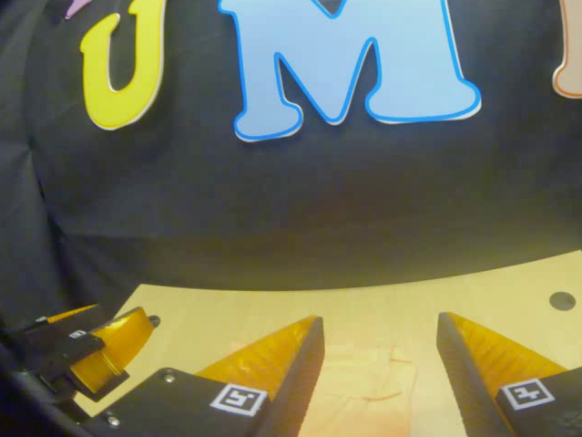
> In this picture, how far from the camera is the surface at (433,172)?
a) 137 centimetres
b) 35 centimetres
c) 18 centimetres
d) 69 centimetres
b
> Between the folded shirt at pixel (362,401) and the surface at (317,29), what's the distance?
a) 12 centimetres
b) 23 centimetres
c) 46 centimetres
c
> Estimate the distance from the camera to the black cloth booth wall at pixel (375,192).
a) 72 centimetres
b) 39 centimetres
b
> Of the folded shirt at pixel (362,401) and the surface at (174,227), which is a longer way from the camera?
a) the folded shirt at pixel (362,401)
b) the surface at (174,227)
b
